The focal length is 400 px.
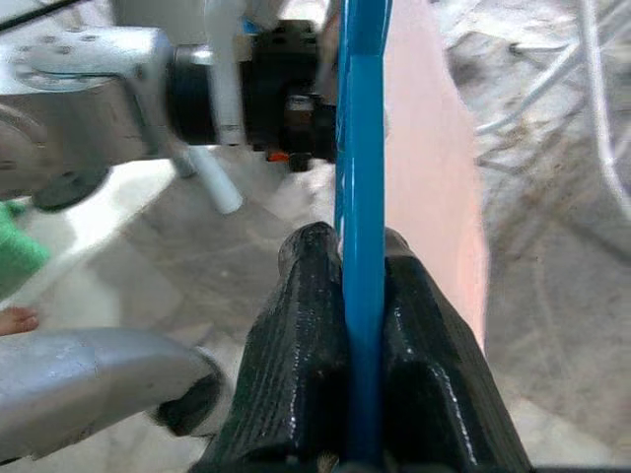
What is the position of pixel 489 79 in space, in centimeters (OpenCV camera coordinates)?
(50.3, -44.1, 114.9)

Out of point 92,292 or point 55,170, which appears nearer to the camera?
point 55,170

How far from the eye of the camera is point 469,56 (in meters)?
1.215

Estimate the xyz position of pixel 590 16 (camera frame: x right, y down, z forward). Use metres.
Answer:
(0.451, -0.355, 0.656)

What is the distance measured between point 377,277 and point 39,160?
0.217m

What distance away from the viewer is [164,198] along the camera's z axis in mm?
1153

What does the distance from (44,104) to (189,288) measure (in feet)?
2.734

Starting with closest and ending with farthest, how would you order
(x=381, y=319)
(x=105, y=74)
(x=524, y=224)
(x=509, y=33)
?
(x=381, y=319) → (x=105, y=74) → (x=524, y=224) → (x=509, y=33)

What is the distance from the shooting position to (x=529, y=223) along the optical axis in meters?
0.913

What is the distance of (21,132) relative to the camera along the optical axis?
0.197 m

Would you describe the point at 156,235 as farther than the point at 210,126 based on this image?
Yes

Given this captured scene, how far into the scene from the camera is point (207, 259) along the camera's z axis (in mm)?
1012

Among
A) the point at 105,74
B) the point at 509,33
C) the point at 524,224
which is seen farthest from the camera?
the point at 509,33

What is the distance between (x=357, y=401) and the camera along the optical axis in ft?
0.198

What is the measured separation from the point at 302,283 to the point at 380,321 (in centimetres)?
1.4

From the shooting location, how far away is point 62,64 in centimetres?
19.4

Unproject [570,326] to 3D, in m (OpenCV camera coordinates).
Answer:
(0.503, 0.186, 0.786)

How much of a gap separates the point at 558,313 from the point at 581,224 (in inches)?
9.02

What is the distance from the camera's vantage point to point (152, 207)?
114.6 centimetres

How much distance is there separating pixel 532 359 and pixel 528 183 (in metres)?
0.420

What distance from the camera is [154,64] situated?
0.657 feet

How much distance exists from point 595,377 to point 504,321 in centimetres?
17.4

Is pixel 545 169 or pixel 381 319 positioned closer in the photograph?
pixel 381 319
